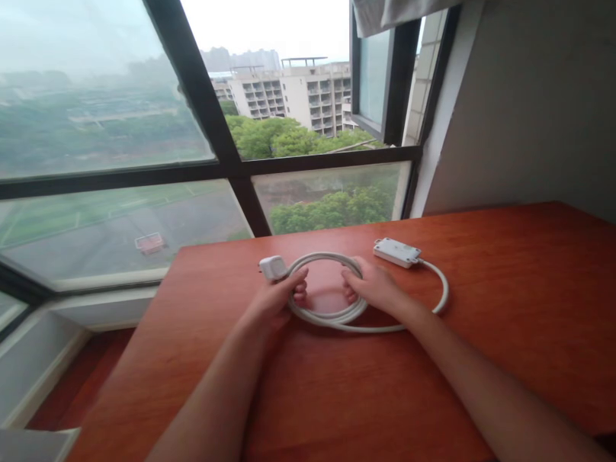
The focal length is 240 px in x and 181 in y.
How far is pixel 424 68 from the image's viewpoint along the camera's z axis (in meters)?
0.599

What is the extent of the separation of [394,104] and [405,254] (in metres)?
0.512

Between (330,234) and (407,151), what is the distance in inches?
14.97

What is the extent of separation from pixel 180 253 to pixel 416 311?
51.6cm

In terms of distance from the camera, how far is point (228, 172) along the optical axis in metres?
0.635

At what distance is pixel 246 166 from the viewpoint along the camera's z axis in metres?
0.626

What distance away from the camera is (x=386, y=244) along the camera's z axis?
1.653 ft

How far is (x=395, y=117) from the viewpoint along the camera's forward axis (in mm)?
606

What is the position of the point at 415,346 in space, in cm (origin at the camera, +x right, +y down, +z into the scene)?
(15.4, 21.7, 35.7)

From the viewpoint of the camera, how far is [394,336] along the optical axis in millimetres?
376

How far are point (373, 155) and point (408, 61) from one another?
0.286 metres

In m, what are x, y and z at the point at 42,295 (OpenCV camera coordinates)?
(-1.150, 0.367, 1.166)

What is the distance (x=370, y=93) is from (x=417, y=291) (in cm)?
87.0

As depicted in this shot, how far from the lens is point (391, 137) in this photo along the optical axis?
65.8 cm

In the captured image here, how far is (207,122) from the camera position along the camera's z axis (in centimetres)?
52.9

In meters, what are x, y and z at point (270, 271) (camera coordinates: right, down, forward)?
(-0.058, 0.083, 0.391)

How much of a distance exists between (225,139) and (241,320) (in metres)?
0.509

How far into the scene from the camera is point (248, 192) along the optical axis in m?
0.715
